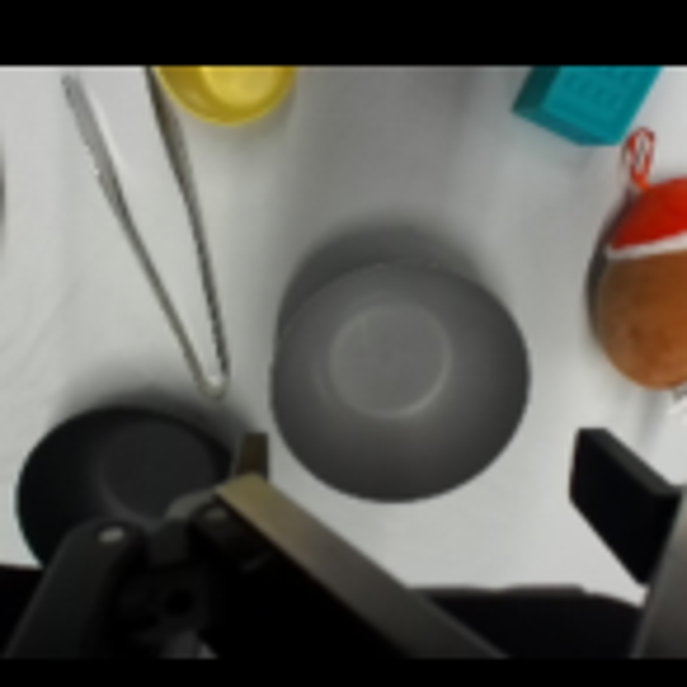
Input: Any idea how far pixel (359, 284) is from pixel (454, 331)?
[A] 8.4 centimeters [B] 15.0 centimeters [C] 26.9 centimeters [D] 4.7 centimeters
Output: A
Input: Based on this photo, what's the distance between pixel (63, 143) and pixel (336, 510)?
[A] 34.9 centimeters [B] 74.5 centimeters
Output: A
Input: Judge whether pixel (256, 359) lies more than 20 centimeters away from the camera.
[A] No [B] Yes
Output: B
Input: Under 59 centimeters from the camera, pixel (63, 143)?
[A] No [B] Yes
Output: B
Input: At what distance from the camera does pixel (454, 331) appear?
[A] 43.3 centimeters [B] 65.0 centimeters
Output: A
Input: Depth estimate for pixel (359, 284), please.
[A] 40.2 centimeters [B] 20.0 centimeters
Output: A
Input: 80 centimeters: is pixel (435, 402) farther than that from the camera?
[A] Yes [B] No
Output: B
Input: Distance between pixel (157, 322) and pixel (256, 359) please
[A] 7.9 centimeters [B] 4.8 centimeters
Output: A
